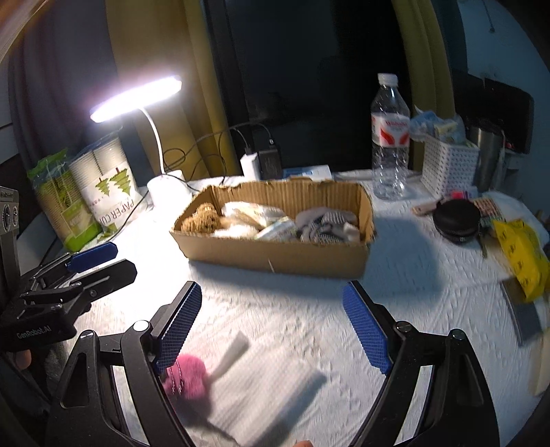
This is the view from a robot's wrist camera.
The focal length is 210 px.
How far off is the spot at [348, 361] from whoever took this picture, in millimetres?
Roughly 161mm from the viewpoint.
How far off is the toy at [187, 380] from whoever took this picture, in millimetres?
Roughly 140mm from the viewpoint.
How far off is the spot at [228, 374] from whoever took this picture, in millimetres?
Roughly 168mm from the viewpoint.
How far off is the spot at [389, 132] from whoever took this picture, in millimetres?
Roughly 274mm from the viewpoint.
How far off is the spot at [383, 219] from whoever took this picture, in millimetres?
Roughly 309mm from the viewpoint.
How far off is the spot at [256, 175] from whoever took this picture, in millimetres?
Roughly 413mm from the viewpoint.
